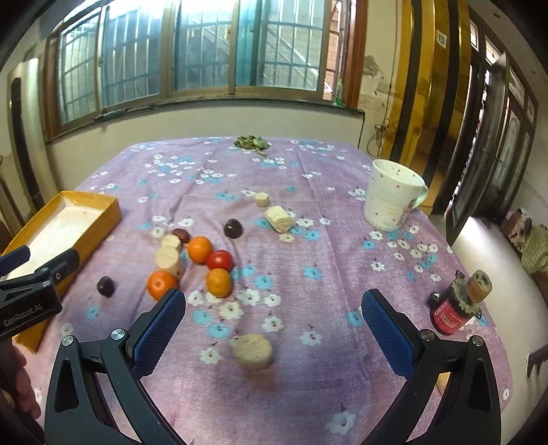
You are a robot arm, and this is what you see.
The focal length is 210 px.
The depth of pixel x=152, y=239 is two hundred eighty-one millimetres.
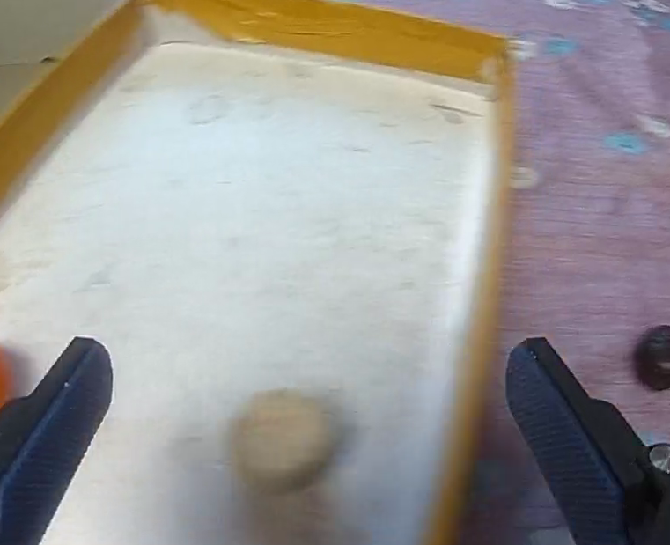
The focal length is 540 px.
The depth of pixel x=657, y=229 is two hundred thirty-three millimetres.
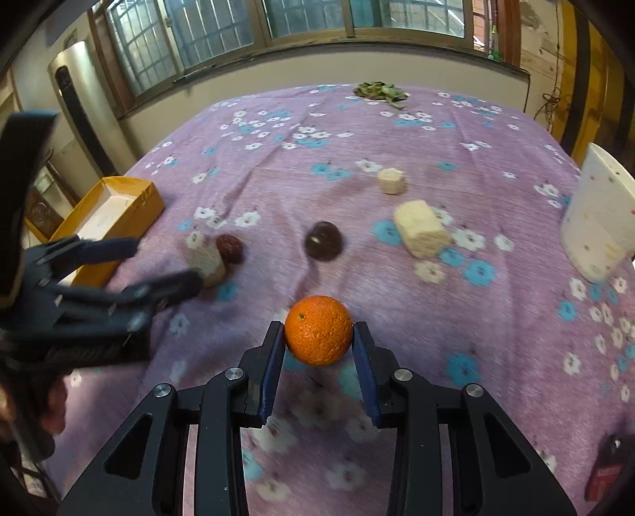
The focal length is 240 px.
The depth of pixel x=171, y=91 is one thousand seventy-six millimetres.
